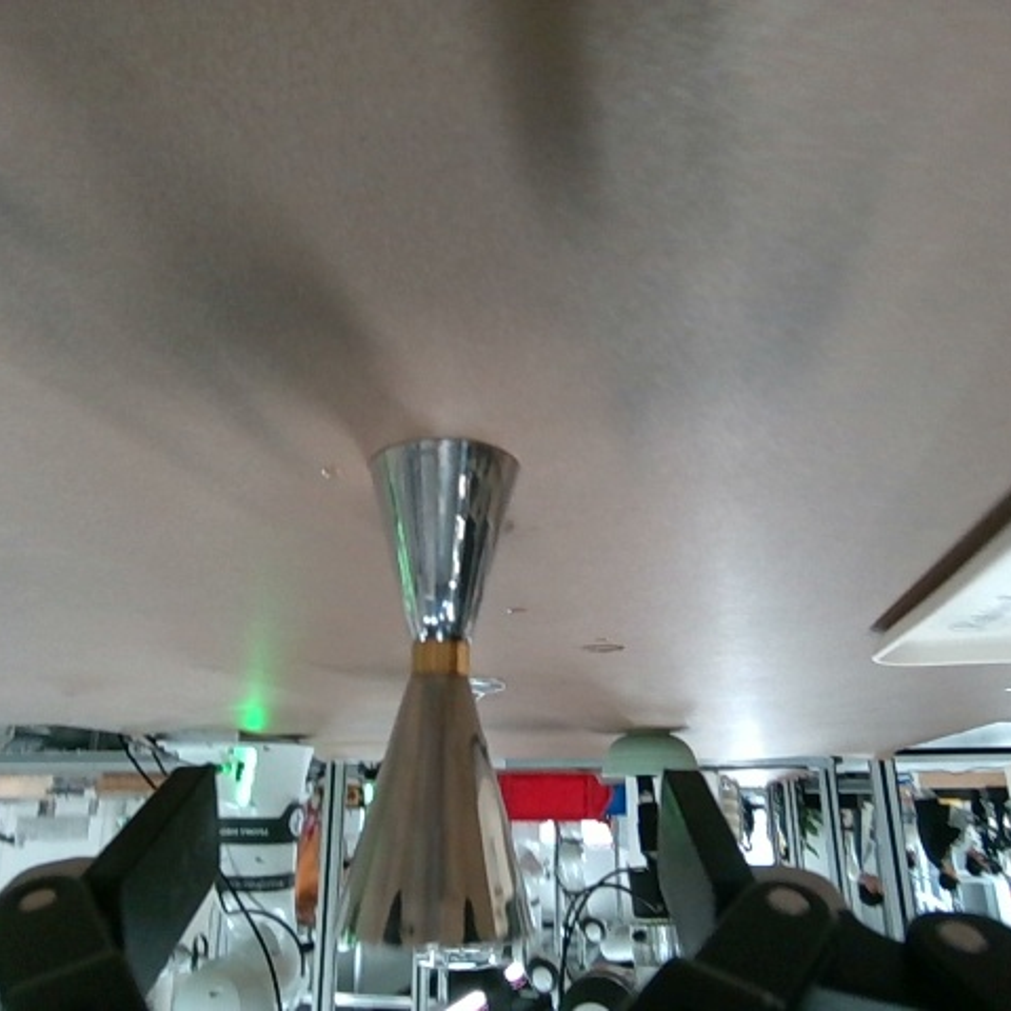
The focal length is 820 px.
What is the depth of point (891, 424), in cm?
19.9
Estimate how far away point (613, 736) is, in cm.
118.0
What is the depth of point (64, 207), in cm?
12.5
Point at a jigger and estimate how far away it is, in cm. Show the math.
Pixel: (443, 698)
Endpoints: (435, 439), (435, 946)
Span in the image = 946 - 439 = 507 px
True span ≈ 11.5 cm
Distance = focal length · true span / span in the image = 820 · 11.5 / 507 = 18.6 cm
